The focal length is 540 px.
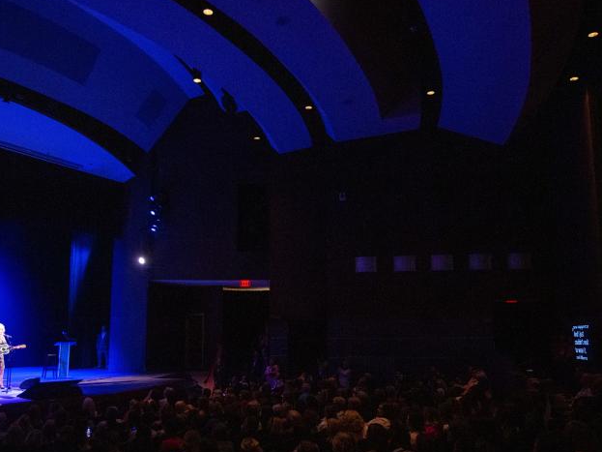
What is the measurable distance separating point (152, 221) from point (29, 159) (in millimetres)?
4031

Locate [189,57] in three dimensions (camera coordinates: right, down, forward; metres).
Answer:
(-2.44, -3.67, 11.87)

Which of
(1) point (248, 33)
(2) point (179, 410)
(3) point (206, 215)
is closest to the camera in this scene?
(2) point (179, 410)

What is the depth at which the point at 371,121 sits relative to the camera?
1431 centimetres

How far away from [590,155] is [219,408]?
10.3 m

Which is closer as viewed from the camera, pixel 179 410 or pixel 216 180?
pixel 179 410

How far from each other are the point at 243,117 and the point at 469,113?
22.0 feet

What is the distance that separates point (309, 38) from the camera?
1059cm

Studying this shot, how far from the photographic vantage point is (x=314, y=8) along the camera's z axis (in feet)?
31.1

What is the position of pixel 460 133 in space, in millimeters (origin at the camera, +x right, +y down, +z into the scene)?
(4231, -2461, 14706)

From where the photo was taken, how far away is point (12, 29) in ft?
38.7

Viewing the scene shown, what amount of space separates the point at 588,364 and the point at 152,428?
10.1 metres

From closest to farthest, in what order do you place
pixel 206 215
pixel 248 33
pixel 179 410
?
pixel 179 410 < pixel 248 33 < pixel 206 215

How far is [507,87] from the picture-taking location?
11656mm

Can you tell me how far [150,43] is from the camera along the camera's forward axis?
44.9 ft

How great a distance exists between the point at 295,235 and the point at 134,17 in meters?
7.53

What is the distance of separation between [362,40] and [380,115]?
2929 millimetres

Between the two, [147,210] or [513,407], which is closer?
[513,407]

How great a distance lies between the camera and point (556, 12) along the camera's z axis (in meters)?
9.65

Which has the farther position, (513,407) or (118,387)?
(118,387)

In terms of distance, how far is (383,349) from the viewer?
14503mm

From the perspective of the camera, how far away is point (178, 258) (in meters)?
17.1

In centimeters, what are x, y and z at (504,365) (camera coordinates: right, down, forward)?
(489, 336, 1317)
